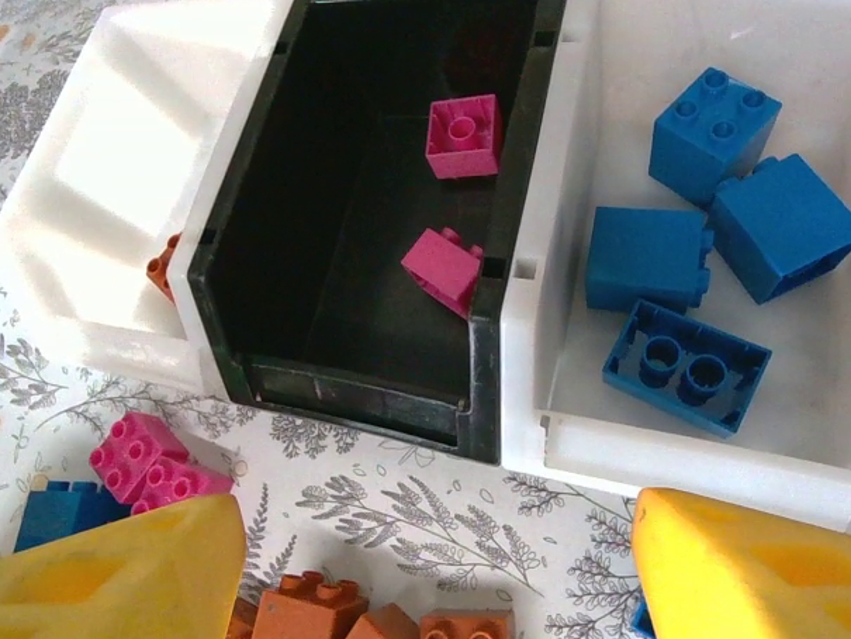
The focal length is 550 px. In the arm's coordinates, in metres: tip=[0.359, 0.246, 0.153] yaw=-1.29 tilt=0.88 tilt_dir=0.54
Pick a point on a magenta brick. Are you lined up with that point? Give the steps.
Magenta brick: pixel (463, 148)
Spot straight below the gripper: (541, 531)
Offset right in the image ≈ -0.016 m
Offset up in the image ≈ 0.167 m
Image right, in the arm's axes = (cos(yaw), sin(yaw)) = (cos(-1.29), sin(-1.29)) = (0.277, -0.961)
Image up, in the arm's axes = (-sin(yaw), cos(yaw)) = (0.961, 0.277)
Move = offset right × image right + offset up × image up = -0.016 × (0.277, -0.961) + 0.167 × (0.961, 0.277) = (0.156, 0.062) m
New position = tip + move = (0.359, 0.246) + (0.156, 0.062) = (0.515, 0.308) m
Distance to move = √(0.156² + 0.062²) = 0.168 m
Lined up (within 0.02 m)? 0.168 ≥ 0.02, so no
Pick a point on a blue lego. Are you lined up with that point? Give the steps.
Blue lego: pixel (711, 135)
Spot straight below the gripper: (541, 531)
Offset right in the image ≈ 0.081 m
Offset up in the image ≈ 0.132 m
Image right, in the arm's axes = (cos(yaw), sin(yaw)) = (cos(-1.29), sin(-1.29)) = (0.277, -0.961)
Image up, in the arm's axes = (-sin(yaw), cos(yaw)) = (0.961, 0.277)
Move = offset right × image right + offset up × image up = 0.081 × (0.277, -0.961) + 0.132 × (0.961, 0.277) = (0.149, -0.041) m
New position = tip + move = (0.359, 0.246) + (0.149, -0.041) = (0.508, 0.205) m
Distance to move = √(0.149² + (-0.041)²) = 0.155 m
Lined up (within 0.02 m)? 0.155 ≥ 0.02, so no
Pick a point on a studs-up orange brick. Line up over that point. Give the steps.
Studs-up orange brick: pixel (310, 612)
Spot straight below the gripper: (541, 531)
Offset right in the image ≈ -0.082 m
Offset up in the image ≈ -0.026 m
Image right, in the arm's axes = (cos(yaw), sin(yaw)) = (cos(-1.29), sin(-1.29)) = (0.277, -0.961)
Image up, in the arm's axes = (-sin(yaw), cos(yaw)) = (0.961, 0.277)
Move = offset right × image right + offset up × image up = -0.082 × (0.277, -0.961) + (-0.026) × (0.961, 0.277) = (-0.048, 0.072) m
New position = tip + move = (0.359, 0.246) + (-0.048, 0.072) = (0.311, 0.318) m
Distance to move = √((-0.048)² + 0.072²) = 0.087 m
Lined up to begin with (within 0.02 m)? 0.087 ≥ 0.02, so no
